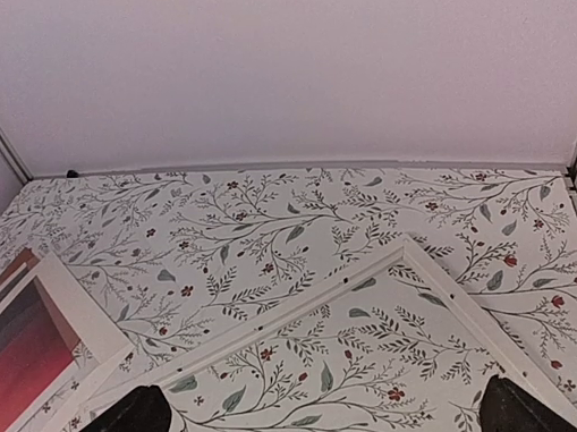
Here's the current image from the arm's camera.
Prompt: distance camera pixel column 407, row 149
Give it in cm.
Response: 55.0

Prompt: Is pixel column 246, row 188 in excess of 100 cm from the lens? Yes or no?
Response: No

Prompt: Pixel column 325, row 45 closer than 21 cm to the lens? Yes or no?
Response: No

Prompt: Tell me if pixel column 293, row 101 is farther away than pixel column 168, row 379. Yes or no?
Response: Yes

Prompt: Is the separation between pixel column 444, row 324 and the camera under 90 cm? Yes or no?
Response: Yes

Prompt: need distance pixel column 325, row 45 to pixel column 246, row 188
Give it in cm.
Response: 24.1

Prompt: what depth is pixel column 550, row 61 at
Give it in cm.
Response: 38.8

